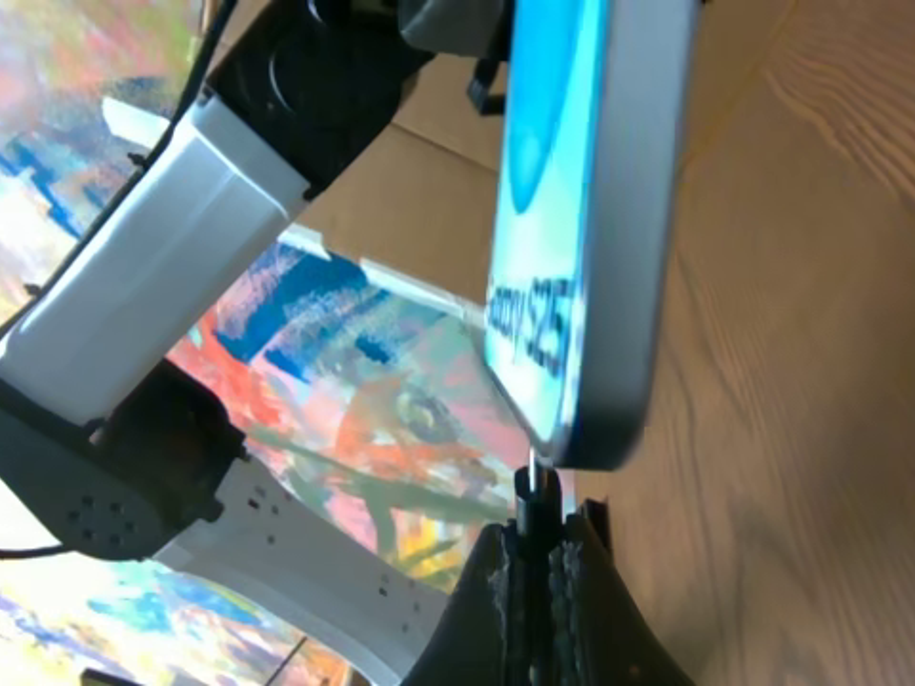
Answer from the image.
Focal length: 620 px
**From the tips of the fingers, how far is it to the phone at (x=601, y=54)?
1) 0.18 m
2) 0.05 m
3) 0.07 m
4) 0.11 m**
3) 0.07 m

